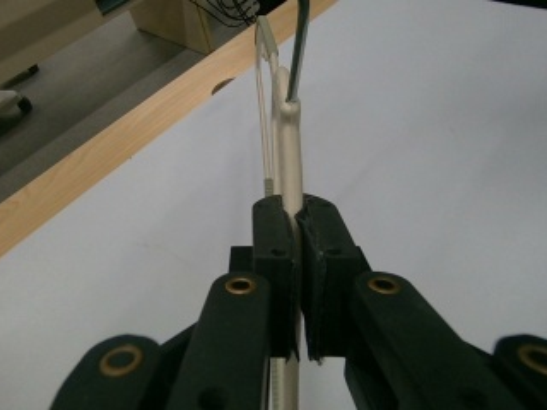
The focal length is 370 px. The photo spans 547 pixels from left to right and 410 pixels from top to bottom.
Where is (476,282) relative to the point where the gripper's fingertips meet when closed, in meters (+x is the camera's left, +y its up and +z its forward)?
(-0.119, -0.040, 0.117)

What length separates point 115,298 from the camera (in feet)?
0.849

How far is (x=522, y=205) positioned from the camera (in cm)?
25.9

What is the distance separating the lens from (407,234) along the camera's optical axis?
25.7 cm

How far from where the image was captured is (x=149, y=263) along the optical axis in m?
0.272

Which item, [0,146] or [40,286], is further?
[0,146]

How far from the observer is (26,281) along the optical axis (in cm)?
27.7

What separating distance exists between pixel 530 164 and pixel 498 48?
15.0 cm

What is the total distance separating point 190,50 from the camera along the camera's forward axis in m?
1.638

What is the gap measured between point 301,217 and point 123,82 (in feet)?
5.542

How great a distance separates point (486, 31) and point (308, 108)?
0.662ft

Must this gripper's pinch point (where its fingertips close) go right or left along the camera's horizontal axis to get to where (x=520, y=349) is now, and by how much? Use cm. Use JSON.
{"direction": "right", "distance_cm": 3.5}

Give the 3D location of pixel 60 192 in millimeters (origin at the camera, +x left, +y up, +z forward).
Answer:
(215, 13, 362)

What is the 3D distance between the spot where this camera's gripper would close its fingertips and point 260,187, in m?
0.190

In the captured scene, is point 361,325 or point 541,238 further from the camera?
point 541,238

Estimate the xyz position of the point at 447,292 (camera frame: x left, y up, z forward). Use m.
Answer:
(-0.105, -0.053, 0.230)

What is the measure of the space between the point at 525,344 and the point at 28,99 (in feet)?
6.331

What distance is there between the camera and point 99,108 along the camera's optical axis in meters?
1.475

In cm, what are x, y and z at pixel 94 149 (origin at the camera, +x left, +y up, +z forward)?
(19.6, 6.1, 39.6)

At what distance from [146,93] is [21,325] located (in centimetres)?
139.2

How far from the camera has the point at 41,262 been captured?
0.939ft

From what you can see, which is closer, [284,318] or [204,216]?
[284,318]

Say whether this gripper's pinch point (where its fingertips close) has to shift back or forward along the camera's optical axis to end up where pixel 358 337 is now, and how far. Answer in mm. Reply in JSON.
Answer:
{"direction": "back", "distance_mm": 39}

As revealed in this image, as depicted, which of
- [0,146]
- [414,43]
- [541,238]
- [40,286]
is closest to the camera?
[541,238]

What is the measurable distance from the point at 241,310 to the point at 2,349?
0.882 feet

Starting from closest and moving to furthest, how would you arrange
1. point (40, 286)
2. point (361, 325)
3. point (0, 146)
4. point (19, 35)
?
point (361, 325) → point (40, 286) → point (19, 35) → point (0, 146)

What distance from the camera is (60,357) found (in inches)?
9.32
